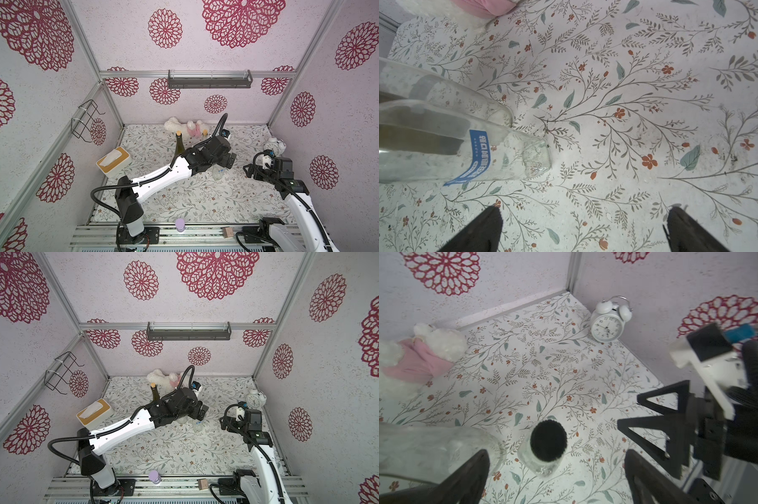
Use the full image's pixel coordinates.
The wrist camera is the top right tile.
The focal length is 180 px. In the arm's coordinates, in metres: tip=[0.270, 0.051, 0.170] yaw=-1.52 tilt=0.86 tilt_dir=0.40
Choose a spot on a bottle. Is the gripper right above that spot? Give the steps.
Bottle: pixel (440, 147)
Going straight down, the gripper lands at: (630, 197)
Error right in the picture: about -0.134 m
Error up in the picture: about 0.042 m
Picture right, in the arm's axes = (cos(yaw), sin(yaw)) = (cos(-1.52), sin(-1.52)) = (0.051, -0.999)
Picture up, in the arm's axes = (-sin(yaw), cos(yaw)) = (0.999, 0.051)
Move = error right * picture right + error up * picture up = -0.134 * (0.051, -0.999) + 0.042 * (0.999, 0.051) = (0.035, 0.136) m
Target = tip + move = (0.270, 0.051) + (0.035, 0.136) = (0.305, 0.187) m
Distance to move = sqrt(0.035^2 + 0.136^2) = 0.140 m
Lined up (within 0.02 m)? 0.140 >= 0.02, so no
